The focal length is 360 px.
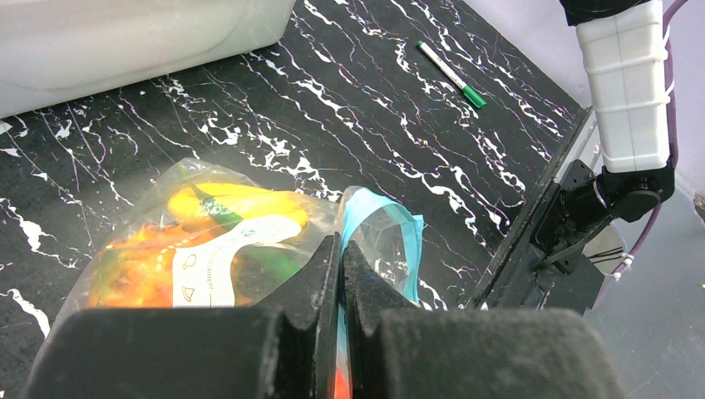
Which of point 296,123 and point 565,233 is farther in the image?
point 565,233

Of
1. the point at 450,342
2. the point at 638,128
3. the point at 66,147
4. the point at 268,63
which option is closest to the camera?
the point at 450,342

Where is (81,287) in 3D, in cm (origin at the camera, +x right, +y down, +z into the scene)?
(-20.7, 6.6, 27.9)

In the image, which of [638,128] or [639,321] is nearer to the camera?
[638,128]

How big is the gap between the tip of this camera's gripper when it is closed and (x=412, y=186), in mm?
309

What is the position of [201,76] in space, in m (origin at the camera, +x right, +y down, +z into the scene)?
(-0.164, -0.143, 0.406)

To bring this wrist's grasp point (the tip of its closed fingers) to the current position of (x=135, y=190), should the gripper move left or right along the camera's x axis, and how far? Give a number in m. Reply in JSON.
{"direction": "left", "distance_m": 0.195}

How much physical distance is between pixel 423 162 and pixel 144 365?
17.90 inches

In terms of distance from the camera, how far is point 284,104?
1.410ft

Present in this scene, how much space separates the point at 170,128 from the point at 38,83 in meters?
0.108

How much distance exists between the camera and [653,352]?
0.468 metres

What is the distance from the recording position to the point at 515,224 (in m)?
0.474

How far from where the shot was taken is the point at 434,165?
47.0cm

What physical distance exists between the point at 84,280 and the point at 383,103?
382 mm

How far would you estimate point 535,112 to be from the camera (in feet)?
1.942

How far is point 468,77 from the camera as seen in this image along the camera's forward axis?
56.8cm

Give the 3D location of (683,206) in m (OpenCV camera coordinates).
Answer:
(0.596, 0.006, 0.626)

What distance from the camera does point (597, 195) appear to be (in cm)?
45.1

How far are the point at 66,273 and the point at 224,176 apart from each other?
154 mm

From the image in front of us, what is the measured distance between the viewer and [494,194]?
1.590ft

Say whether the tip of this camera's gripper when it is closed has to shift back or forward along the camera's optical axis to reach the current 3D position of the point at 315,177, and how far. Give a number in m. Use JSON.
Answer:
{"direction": "forward", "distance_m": 0.254}

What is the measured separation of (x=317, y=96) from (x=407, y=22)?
239mm

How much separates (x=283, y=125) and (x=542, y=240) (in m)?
0.364

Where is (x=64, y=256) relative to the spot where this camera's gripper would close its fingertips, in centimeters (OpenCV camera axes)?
(-23.1, 2.6, 14.5)

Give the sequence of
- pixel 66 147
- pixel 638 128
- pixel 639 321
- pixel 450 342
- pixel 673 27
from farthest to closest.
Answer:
pixel 673 27 > pixel 639 321 > pixel 638 128 > pixel 66 147 > pixel 450 342

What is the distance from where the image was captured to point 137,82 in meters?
0.378

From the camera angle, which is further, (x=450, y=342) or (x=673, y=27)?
(x=673, y=27)
